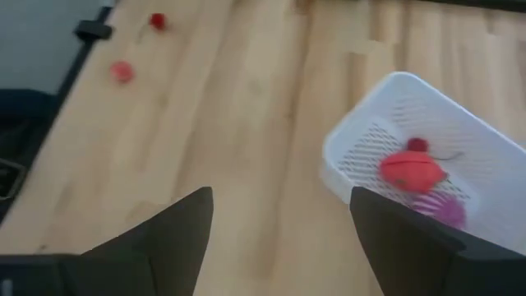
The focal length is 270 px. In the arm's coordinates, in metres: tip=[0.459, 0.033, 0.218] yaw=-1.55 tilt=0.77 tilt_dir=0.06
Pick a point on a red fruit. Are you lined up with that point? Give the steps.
Red fruit: pixel (409, 169)
Where the gripper would land, going straight down: (276, 241)
Error right in the picture ≈ 0.148 m
Error up in the picture ≈ 0.072 m
Picture right, in the arm's axes = (cos(yaw), sin(yaw)) = (cos(-1.55), sin(-1.55)) = (0.021, -1.000)
Picture up, in the arm's axes = (-sin(yaw), cos(yaw)) = (1.000, 0.021)
Move = error right * picture right + error up * picture up = 0.148 * (0.021, -1.000) + 0.072 * (1.000, 0.021) = (0.075, -0.146) m
New position = tip + move = (0.459, 0.033) + (0.075, -0.146) = (0.534, -0.113) m
Length of the move = sqrt(0.075^2 + (-0.146)^2) = 0.164 m
Lined up (within 0.02 m)? 0.164 >= 0.02, so no
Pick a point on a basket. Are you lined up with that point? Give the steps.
Basket: pixel (404, 111)
Where the gripper would land, going straight down: (276, 241)
Error right in the picture ≈ 0.162 m
Error up in the picture ≈ 0.152 m
Picture right, in the arm's axes = (cos(yaw), sin(yaw)) = (cos(-1.55), sin(-1.55)) = (0.021, -1.000)
Picture up, in the arm's axes = (-sin(yaw), cos(yaw)) = (1.000, 0.021)
Move = error right * picture right + error up * picture up = 0.162 * (0.021, -1.000) + 0.152 * (1.000, 0.021) = (0.155, -0.159) m
New position = tip + move = (0.459, 0.033) + (0.155, -0.159) = (0.614, -0.126) m
Length of the move = sqrt(0.155^2 + (-0.159)^2) = 0.222 m
Lined up (within 0.02 m)? 0.222 >= 0.02, so no
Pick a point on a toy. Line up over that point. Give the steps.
Toy: pixel (437, 205)
Where the gripper would land, going straight down: (276, 241)
Error right in the picture ≈ 0.171 m
Error up in the picture ≈ 0.032 m
Picture right, in the arm's axes = (cos(yaw), sin(yaw)) = (cos(-1.55), sin(-1.55)) = (0.021, -1.000)
Picture up, in the arm's axes = (-sin(yaw), cos(yaw)) = (1.000, 0.021)
Move = error right * picture right + error up * picture up = 0.171 * (0.021, -1.000) + 0.032 * (1.000, 0.021) = (0.036, -0.170) m
New position = tip + move = (0.459, 0.033) + (0.036, -0.170) = (0.495, -0.137) m
Length of the move = sqrt(0.036^2 + (-0.170)^2) = 0.174 m
Lined up already (within 0.02 m)? 0.174 >= 0.02, so no
